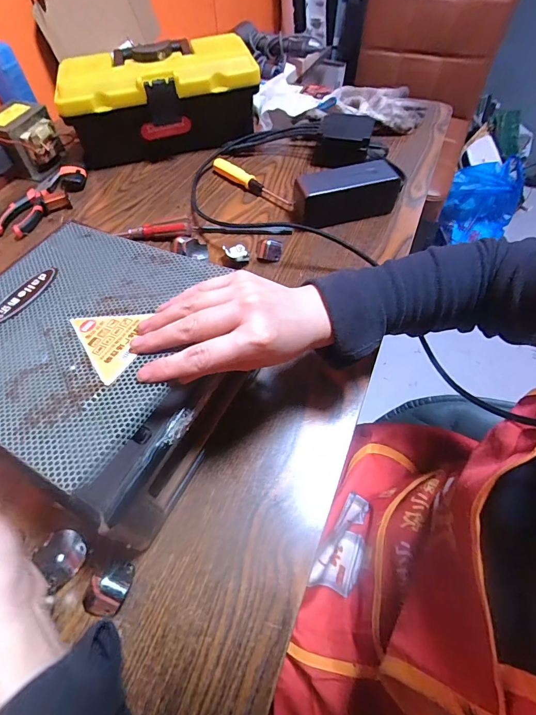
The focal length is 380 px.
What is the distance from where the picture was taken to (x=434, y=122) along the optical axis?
602 millimetres

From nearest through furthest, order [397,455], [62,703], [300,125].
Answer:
[62,703], [397,455], [300,125]

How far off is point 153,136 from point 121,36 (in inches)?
16.53

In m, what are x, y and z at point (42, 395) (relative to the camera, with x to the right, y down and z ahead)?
(-0.149, 0.024, 0.243)

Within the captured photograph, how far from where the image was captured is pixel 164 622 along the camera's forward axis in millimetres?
279

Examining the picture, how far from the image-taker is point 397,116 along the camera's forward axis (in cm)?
58.1

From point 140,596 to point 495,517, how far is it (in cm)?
25.4

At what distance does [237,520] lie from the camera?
31.6 centimetres

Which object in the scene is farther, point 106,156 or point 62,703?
point 106,156

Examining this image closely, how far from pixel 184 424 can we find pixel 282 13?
1.77 meters

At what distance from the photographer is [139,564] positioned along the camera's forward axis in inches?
11.79

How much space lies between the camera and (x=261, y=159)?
58.2cm

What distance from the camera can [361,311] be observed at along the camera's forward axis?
0.29 m

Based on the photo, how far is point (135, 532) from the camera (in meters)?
0.29

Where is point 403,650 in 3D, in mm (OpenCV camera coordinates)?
(93, 202, 277)

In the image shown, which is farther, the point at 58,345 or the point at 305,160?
the point at 305,160

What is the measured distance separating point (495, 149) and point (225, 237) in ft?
4.00

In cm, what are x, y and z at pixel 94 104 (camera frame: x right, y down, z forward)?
(-24.2, -35.3, 49.4)

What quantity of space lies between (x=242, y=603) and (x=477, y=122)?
5.148 feet

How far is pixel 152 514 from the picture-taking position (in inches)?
11.76

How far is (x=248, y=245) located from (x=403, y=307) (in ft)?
0.79

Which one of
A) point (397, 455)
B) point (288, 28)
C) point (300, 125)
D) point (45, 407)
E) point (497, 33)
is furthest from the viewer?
point (288, 28)

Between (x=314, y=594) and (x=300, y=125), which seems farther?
(x=300, y=125)
